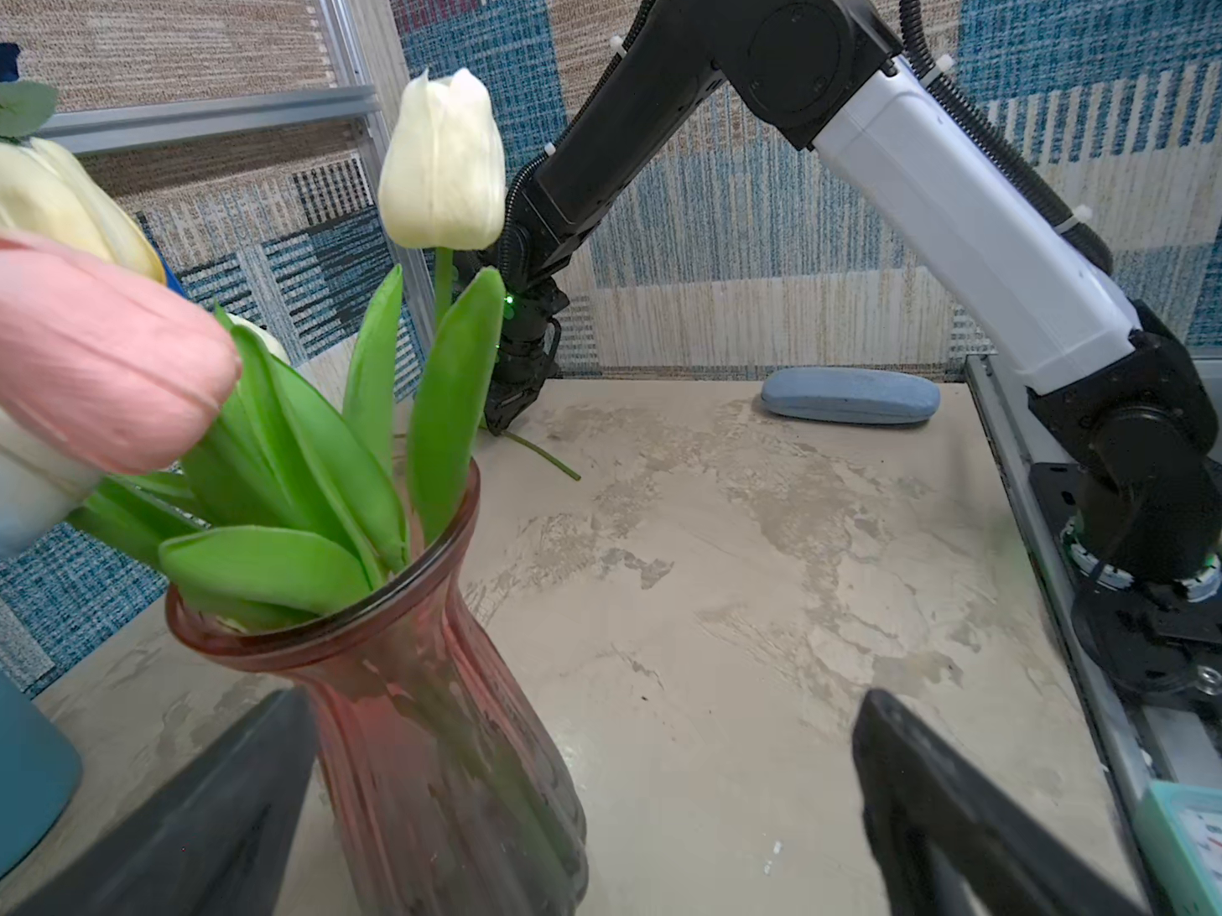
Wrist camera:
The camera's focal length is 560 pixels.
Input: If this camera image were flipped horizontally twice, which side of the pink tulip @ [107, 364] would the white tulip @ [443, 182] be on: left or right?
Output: right
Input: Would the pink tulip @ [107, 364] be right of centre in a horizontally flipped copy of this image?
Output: yes
